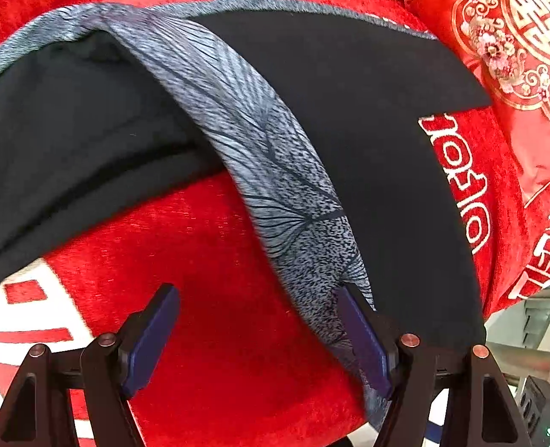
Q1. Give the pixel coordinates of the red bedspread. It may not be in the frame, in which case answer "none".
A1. (222, 310)

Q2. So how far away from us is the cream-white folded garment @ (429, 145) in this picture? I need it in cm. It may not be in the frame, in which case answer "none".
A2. none

